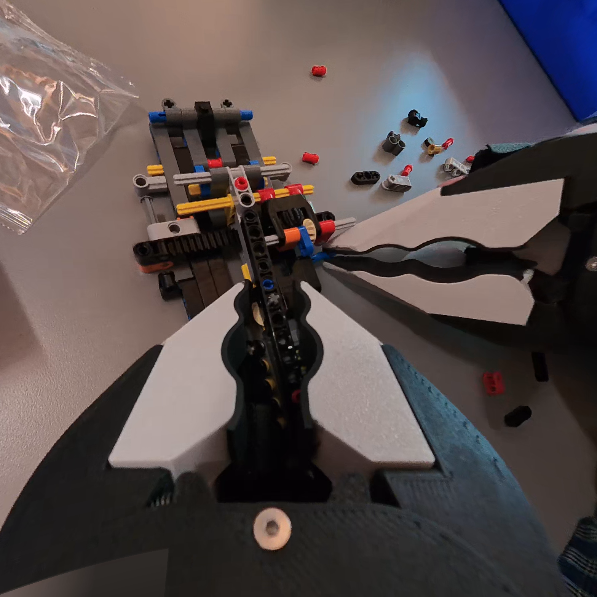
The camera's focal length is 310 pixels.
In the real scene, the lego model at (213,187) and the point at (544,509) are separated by 27.9 centimetres, point to point.
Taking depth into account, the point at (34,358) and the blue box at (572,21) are 60.9 centimetres apart.
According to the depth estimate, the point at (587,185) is 12.5 centimetres from the camera.
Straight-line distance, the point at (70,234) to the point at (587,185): 21.1 centimetres.
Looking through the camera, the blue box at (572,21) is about 40.2 centimetres away.
